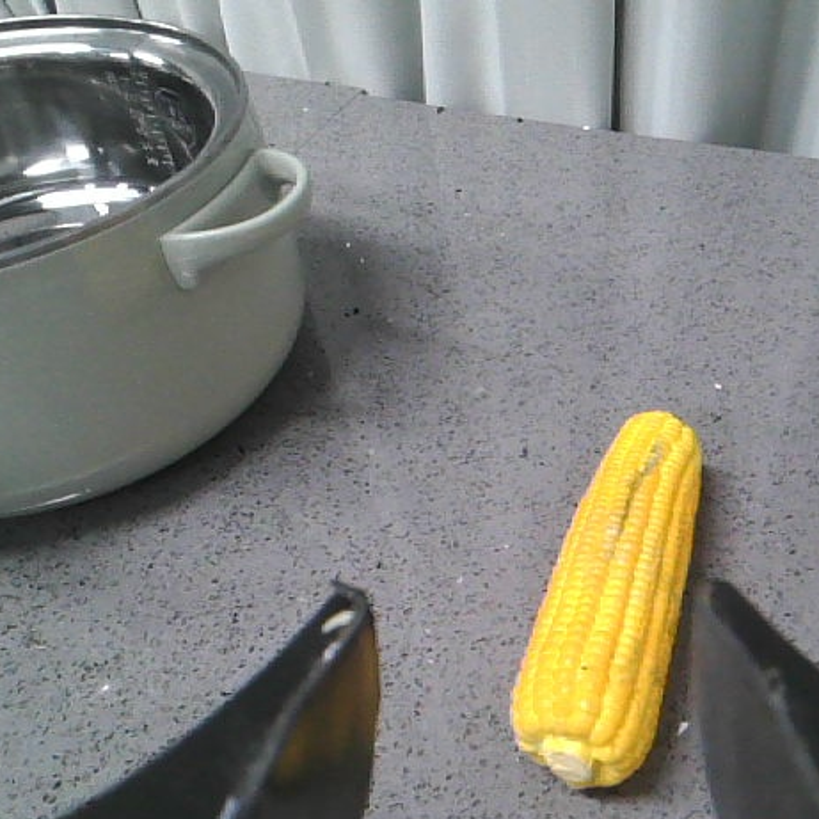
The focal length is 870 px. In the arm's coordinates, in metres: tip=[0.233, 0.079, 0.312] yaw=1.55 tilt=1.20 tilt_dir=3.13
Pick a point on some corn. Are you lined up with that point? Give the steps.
Corn: pixel (615, 585)
Spot straight below the gripper: below the picture
Offset right in the picture ≈ 0.024 m
Offset up in the picture ≈ 0.115 m
Picture right, in the arm's axes = (cos(yaw), sin(yaw)) = (cos(1.55), sin(1.55)) = (0.021, 1.000)
Picture up, in the arm's axes = (-sin(yaw), cos(yaw)) = (-1.000, 0.021)
Move = offset right * picture right + offset up * picture up = 0.024 * (0.021, 1.000) + 0.115 * (-1.000, 0.021) = (-0.114, 0.026) m
New position = tip + move = (0.233, 0.079) + (-0.114, 0.026) = (0.119, 0.105) m
Distance to move = sqrt((-0.114)^2 + 0.026^2) = 0.117 m
Lined up (within 0.02 m)? 0.117 >= 0.02, so no
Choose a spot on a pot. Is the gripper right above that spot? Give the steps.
Pot: pixel (114, 338)
Spot straight below the gripper: below the picture
Offset right in the picture ≈ -0.160 m
Offset up in the picture ≈ 0.203 m
Picture right, in the arm's axes = (cos(yaw), sin(yaw)) = (cos(1.55), sin(1.55)) = (0.021, 1.000)
Picture up, in the arm's axes = (-sin(yaw), cos(yaw)) = (-1.000, 0.021)
Move = offset right * picture right + offset up * picture up = -0.160 * (0.021, 1.000) + 0.203 * (-1.000, 0.021) = (-0.206, -0.156) m
New position = tip + move = (0.233, 0.079) + (-0.206, -0.156) = (0.027, -0.077) m
Distance to move = sqrt((-0.206)^2 + (-0.156)^2) = 0.258 m
Lined up (within 0.02 m)? 0.258 >= 0.02, so no
